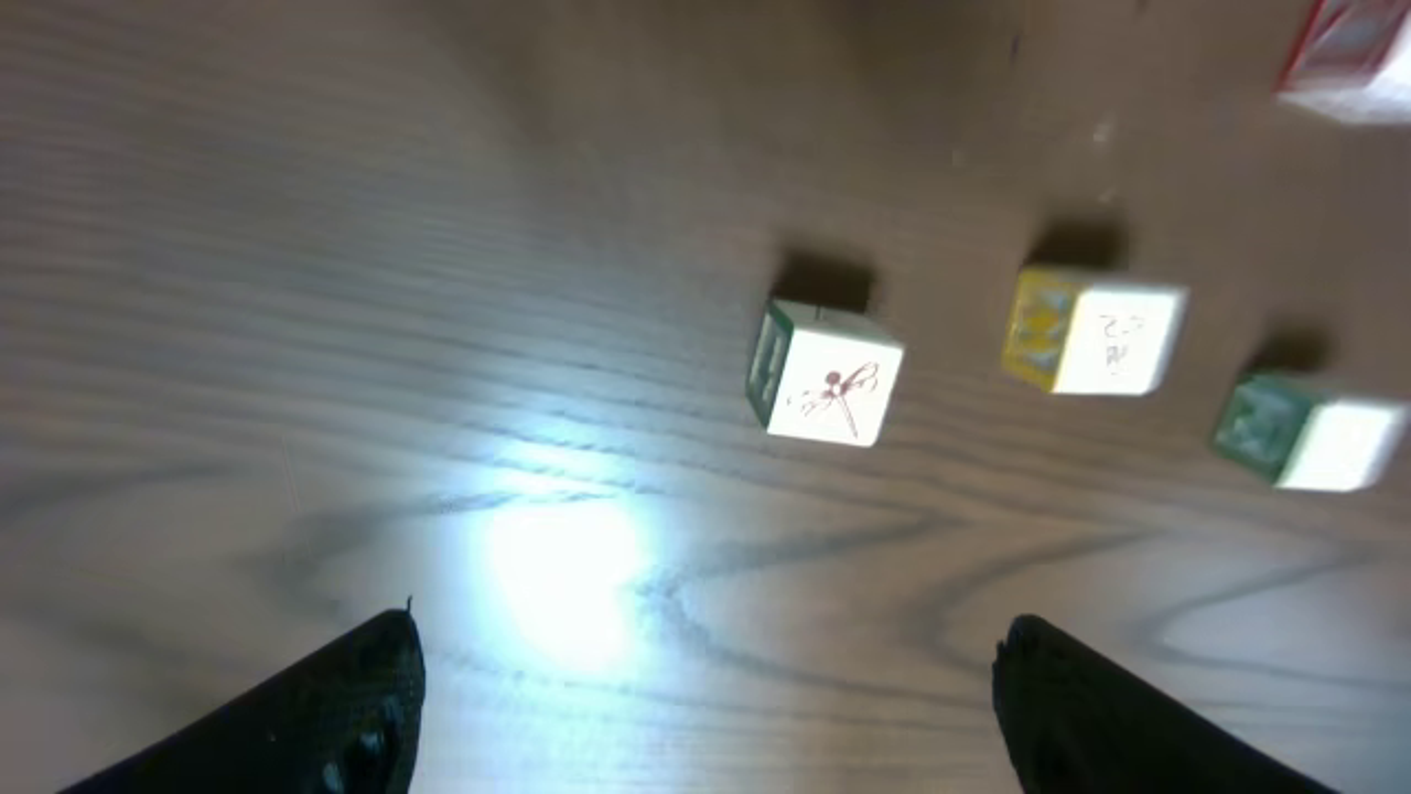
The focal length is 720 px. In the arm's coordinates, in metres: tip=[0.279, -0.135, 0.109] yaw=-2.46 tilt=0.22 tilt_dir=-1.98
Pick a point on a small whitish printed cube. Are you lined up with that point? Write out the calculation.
Small whitish printed cube: at (825, 367)
Going straight down, the gripper lands at: (626, 374)
Gap right in the picture ≈ 0.045 m
Gap up in the picture ≈ 0.011 m
Picture right, in the arm's axes = (cos(yaw), sin(yaw)) = (cos(-2.46), sin(-2.46)) = (-0.777, -0.630)
Picture up, in the arm's axes = (-sin(yaw), cos(yaw)) = (0.630, -0.777)
Move = gap right × picture right + gap up × picture up = 0.045 × (-0.777, -0.630) + 0.011 × (0.630, -0.777) = (-0.028, -0.037) m
Target = tip + move = (0.279, -0.135) + (-0.028, -0.037) = (0.251, -0.172) m
Distance to move = √((-0.028)² + (-0.037)²) = 0.046 m
Lined up (within 0.02 m)? 0.046 ≥ 0.02, so no
